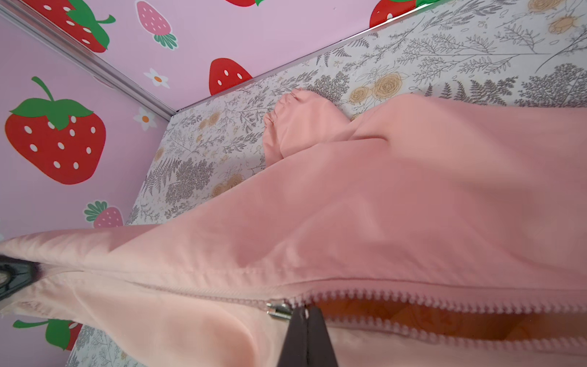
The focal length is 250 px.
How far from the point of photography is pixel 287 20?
1.539 feet

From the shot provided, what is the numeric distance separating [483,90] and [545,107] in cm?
6.4

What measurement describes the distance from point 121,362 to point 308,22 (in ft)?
2.165

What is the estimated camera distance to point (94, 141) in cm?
67.5

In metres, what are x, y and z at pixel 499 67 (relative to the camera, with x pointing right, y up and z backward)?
(0.236, 0.124, -0.267)

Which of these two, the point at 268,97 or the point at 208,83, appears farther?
the point at 208,83

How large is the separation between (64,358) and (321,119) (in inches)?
30.42

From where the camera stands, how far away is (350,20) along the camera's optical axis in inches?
17.09

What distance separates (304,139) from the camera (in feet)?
1.192

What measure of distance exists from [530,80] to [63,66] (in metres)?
0.918

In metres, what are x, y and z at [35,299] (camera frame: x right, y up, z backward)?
(-0.204, -0.086, -0.207)

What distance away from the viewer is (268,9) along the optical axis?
1.511 feet

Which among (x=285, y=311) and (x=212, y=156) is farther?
(x=212, y=156)

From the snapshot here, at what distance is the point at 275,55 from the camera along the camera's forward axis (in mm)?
543

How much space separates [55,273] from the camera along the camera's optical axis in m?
0.206

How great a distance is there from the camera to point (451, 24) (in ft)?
1.072

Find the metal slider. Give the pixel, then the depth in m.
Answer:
(278, 309), 0.120 m

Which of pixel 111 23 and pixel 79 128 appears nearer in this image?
pixel 111 23
